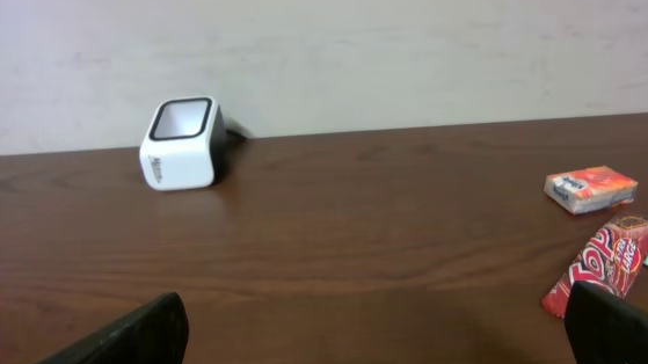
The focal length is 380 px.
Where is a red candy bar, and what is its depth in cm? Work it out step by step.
Pixel: (606, 266)
Opposite edges: (584, 247), (631, 284)
Size in the image = √((631 - 584)² + (284 - 247)²) = 60 px
True size ≈ 5.0 cm
Distance from the camera = focal length · true size / size in the image = 380 · 5.0 / 60 = 31.7 cm
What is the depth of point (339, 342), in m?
0.277
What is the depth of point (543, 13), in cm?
52.3
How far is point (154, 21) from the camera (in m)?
0.518
